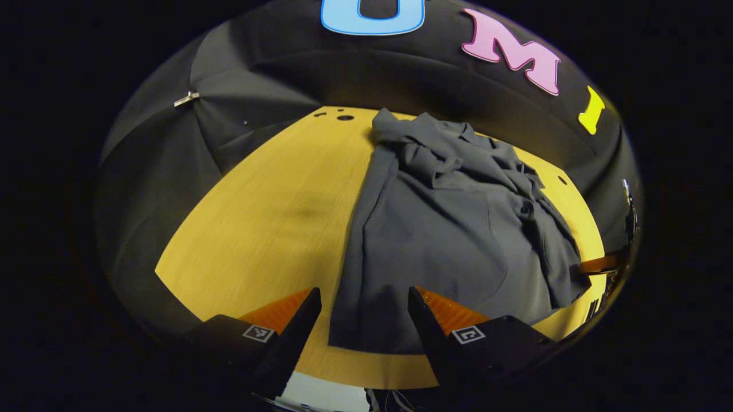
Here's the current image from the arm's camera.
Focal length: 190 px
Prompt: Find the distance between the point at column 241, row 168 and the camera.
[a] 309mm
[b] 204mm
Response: a

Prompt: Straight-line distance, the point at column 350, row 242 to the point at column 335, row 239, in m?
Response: 0.020m

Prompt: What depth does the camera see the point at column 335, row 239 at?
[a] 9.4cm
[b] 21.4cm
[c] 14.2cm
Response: b

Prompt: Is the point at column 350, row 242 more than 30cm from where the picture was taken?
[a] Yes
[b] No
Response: b

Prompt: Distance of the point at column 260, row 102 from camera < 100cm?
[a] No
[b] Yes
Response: b

